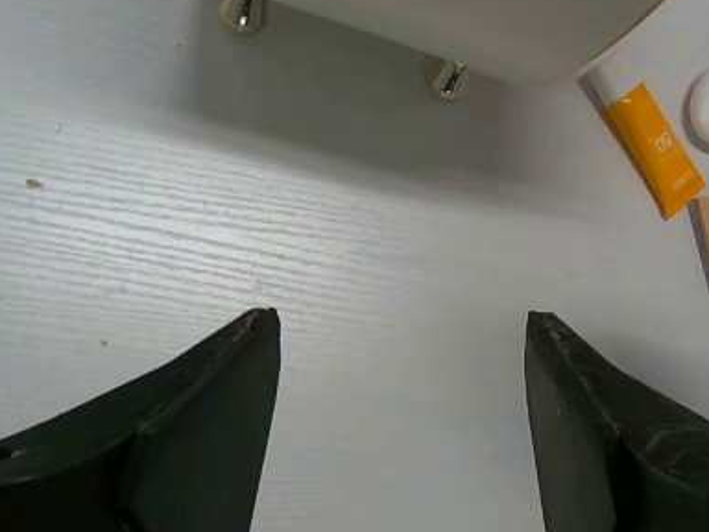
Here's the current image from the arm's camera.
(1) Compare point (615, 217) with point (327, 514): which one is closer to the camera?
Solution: point (327, 514)
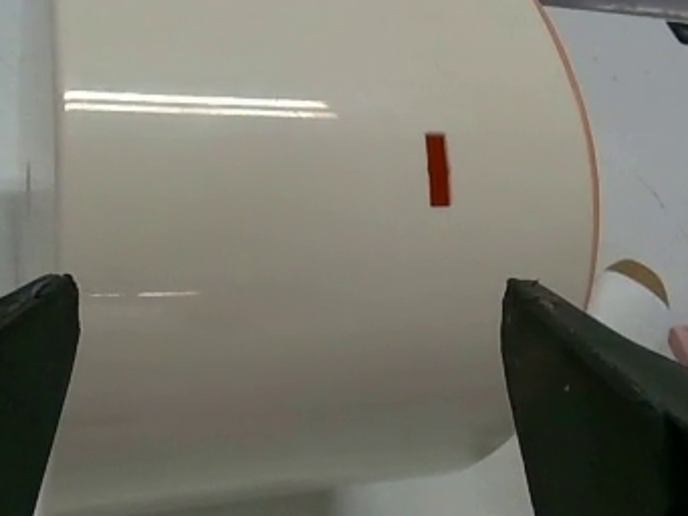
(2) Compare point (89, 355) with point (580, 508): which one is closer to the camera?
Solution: point (580, 508)
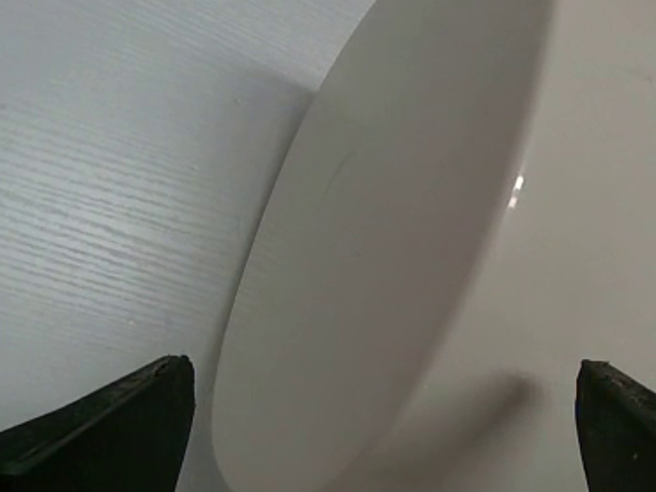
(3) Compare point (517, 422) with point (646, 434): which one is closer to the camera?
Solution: point (646, 434)
